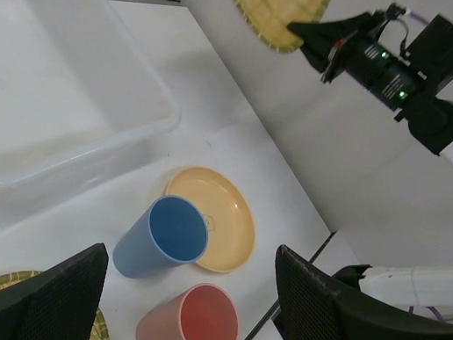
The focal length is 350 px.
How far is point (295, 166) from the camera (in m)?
0.902
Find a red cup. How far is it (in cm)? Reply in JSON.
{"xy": [194, 328], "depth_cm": 45.9}
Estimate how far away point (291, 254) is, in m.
0.129
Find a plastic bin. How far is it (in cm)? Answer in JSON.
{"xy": [39, 84], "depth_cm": 52.7}
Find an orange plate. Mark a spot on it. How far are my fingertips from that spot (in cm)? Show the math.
Where the fingertips would meet: pixel (188, 249), depth ≈ 14.9 cm
Orange plate: pixel (215, 196), depth ≈ 66.2 cm
Forward = object depth - fingertip depth = 66.2 - 14.9 = 51.3 cm
Right of the fingertips ≈ 3.0 cm
Down from the fingertips ≈ -4.4 cm
Distance = √(forward² + right² + down²) = √(51.3² + 3.0² + (-4.4)²) = 51.6 cm
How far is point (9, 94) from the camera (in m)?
0.488
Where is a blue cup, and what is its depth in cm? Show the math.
Position in the image: (168, 238)
Edges: (115, 247), (204, 221)
Size in pixels = √((204 - 115)² + (247 - 221)²) = 93 px
True size ≈ 12.8 cm
Depth = focal length × true size / size in pixels = 350 × 12.8 / 93 = 48.2 cm
